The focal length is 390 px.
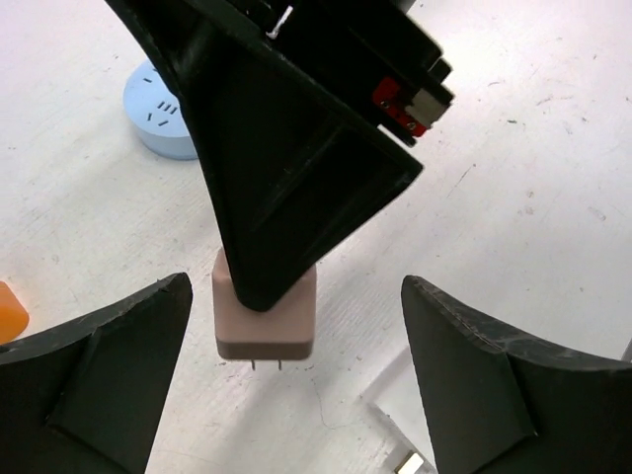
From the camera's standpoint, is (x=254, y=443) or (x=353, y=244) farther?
(x=353, y=244)

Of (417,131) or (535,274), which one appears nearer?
(417,131)

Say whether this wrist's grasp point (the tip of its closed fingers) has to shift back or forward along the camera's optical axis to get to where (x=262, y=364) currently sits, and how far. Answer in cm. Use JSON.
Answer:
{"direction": "forward", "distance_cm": 10.6}

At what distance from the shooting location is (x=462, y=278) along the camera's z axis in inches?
10.96

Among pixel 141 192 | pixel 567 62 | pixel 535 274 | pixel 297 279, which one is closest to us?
pixel 297 279

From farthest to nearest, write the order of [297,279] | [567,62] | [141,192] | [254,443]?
[567,62], [141,192], [254,443], [297,279]

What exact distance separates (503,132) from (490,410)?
315 millimetres

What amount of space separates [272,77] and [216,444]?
0.221 meters

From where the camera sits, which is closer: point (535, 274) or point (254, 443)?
point (254, 443)

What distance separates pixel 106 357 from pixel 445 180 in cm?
28.3

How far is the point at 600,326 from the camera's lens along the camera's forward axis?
0.263 metres

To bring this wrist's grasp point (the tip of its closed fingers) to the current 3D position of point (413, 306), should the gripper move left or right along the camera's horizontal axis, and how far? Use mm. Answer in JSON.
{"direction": "right", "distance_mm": 42}

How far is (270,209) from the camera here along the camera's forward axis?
11.9 centimetres

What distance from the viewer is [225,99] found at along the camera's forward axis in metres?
0.102

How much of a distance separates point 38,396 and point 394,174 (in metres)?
0.093

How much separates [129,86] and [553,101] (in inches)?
14.55

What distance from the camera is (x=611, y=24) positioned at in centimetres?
38.5

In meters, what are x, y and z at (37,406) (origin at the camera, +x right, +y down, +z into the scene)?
(-0.048, 0.029, 0.068)

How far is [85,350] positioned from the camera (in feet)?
0.270

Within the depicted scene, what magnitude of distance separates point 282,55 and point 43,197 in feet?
0.992

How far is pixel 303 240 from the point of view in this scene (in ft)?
0.409

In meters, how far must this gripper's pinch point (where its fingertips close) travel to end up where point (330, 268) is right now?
0.135

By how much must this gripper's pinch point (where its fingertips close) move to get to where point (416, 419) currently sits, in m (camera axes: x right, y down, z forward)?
(0.065, 0.081, 0.062)

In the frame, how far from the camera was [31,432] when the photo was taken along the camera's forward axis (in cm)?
6.8

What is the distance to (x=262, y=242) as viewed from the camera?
0.126 m

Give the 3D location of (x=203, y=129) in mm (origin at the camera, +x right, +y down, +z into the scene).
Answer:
(-28, -29, 103)

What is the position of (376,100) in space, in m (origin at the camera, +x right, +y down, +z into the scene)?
(0.018, -0.037, 0.101)
